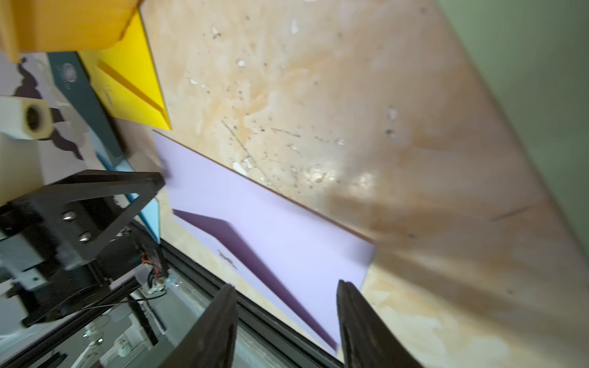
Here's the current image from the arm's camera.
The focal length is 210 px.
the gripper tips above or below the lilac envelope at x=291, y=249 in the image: Below.
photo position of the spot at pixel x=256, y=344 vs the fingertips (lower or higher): Lower.
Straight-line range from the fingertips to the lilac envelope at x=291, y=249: 4.7 centimetres.
